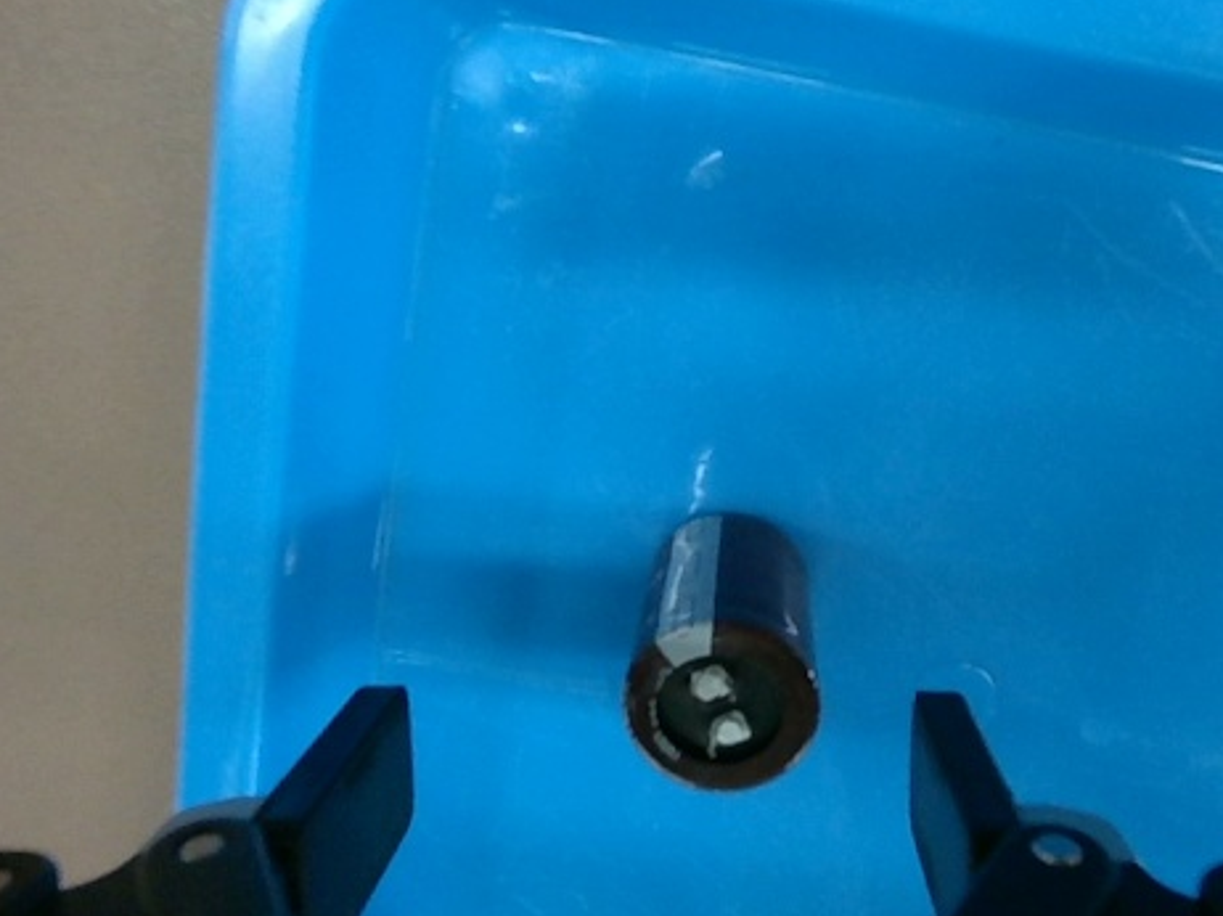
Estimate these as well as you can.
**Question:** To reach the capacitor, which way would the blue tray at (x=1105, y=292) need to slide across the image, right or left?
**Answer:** Left.

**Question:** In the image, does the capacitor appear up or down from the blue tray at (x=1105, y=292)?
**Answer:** Down.

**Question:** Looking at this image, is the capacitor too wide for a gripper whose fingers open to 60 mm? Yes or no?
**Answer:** No.

